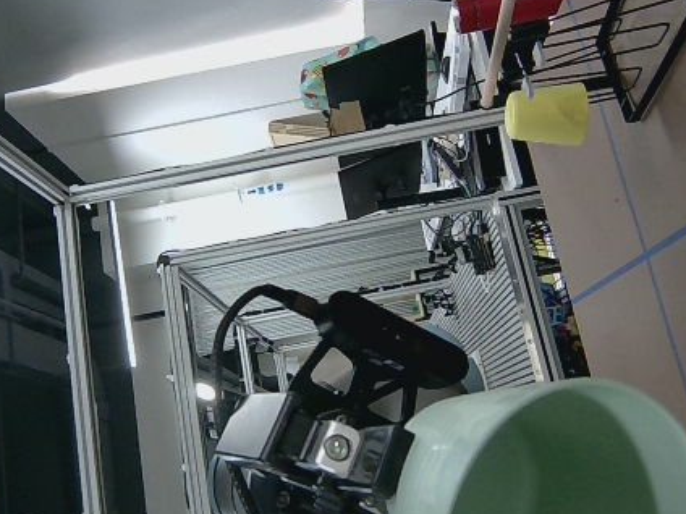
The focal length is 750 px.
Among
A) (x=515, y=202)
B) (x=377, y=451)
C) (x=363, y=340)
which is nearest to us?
(x=377, y=451)

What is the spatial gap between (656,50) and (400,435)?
2.421 ft

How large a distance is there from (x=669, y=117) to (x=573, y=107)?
0.104 meters

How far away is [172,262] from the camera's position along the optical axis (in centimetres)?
206.9

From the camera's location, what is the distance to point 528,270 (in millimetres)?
1939

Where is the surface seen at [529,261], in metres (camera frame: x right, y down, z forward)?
(0.484, 0.010, 1.955)

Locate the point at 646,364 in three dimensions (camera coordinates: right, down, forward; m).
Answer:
(0.430, 0.152, 1.081)

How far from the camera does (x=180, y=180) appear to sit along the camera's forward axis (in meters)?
1.413

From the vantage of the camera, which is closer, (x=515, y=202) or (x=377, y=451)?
(x=377, y=451)

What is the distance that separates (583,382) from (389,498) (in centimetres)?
7.7

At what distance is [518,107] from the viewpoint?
0.878 metres

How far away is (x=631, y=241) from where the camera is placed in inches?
40.90

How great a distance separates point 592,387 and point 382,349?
17.1 cm

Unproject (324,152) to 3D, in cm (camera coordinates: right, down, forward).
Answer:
(-3.6, -20.0, 142.2)

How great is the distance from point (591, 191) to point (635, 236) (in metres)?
0.153

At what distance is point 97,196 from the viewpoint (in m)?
1.420

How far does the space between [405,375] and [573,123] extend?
0.574m

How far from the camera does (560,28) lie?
1.135 meters

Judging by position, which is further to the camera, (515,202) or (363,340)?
(515,202)

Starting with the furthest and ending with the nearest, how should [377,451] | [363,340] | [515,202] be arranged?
1. [515,202]
2. [363,340]
3. [377,451]

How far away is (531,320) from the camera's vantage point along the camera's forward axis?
191.4cm

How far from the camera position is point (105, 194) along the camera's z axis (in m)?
1.422
